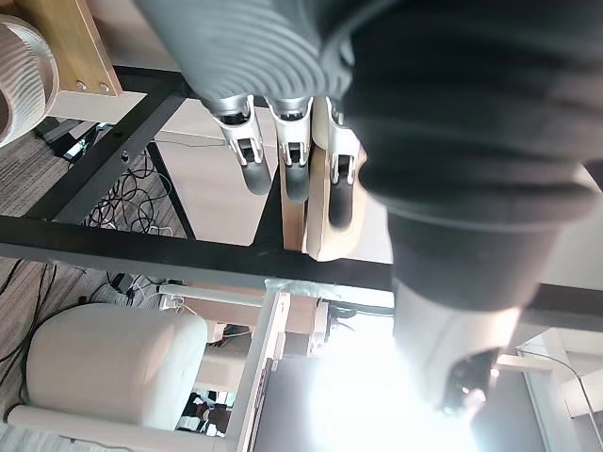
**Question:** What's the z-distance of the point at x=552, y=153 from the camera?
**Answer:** 5.4 centimetres

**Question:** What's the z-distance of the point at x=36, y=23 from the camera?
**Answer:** 29.0 centimetres

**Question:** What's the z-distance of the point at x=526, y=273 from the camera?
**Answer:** 6.3 centimetres

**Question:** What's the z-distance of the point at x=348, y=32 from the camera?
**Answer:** 5.5 centimetres

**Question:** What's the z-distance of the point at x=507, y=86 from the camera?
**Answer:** 5.0 centimetres

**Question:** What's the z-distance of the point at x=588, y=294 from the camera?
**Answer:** 17.8 centimetres

